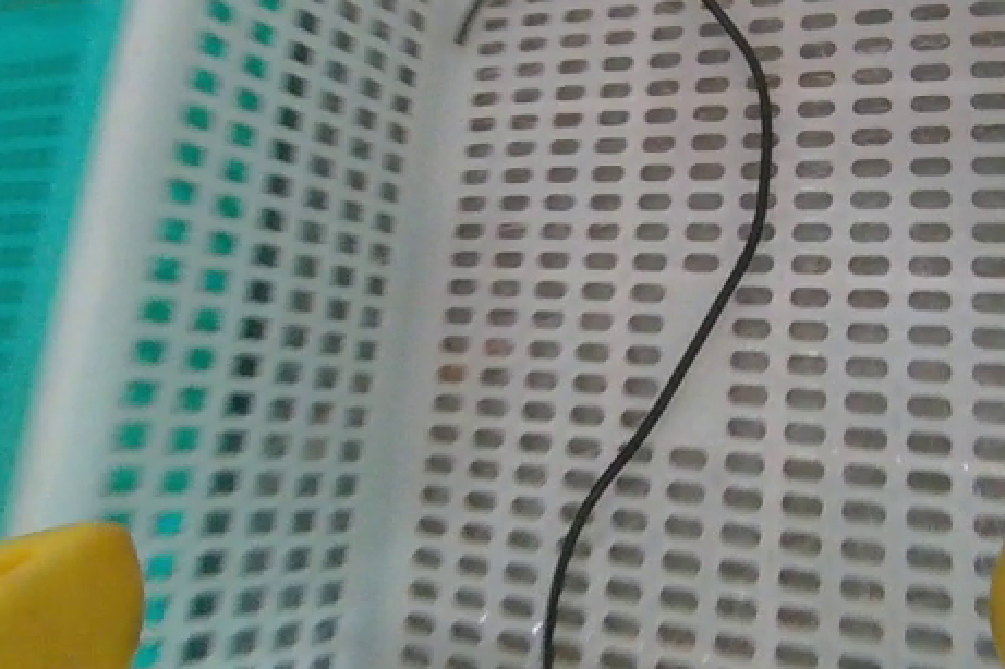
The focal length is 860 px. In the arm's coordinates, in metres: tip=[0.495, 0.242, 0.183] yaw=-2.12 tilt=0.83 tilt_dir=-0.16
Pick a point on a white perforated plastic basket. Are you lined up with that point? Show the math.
White perforated plastic basket: pixel (393, 269)
Where the gripper would land if it went straight down: (782, 530)
Offset right in the picture ~ -0.116 m
Offset up in the picture ~ 0.081 m
Picture right, in the arm's axes = (cos(yaw), sin(yaw)) = (cos(-2.12), sin(-2.12)) = (-0.522, -0.853)
Picture up, in the arm's axes = (-sin(yaw), cos(yaw)) = (0.853, -0.522)
Move = offset right * picture right + offset up * picture up = -0.116 * (-0.522, -0.853) + 0.081 * (0.853, -0.522) = (0.130, 0.057) m
Target = tip + move = (0.495, 0.242) + (0.130, 0.057) = (0.625, 0.299) m
Distance to move = sqrt(0.130**2 + 0.057**2) = 0.142 m
Lined up (within 0.02 m)? 0.142 >= 0.02, so no
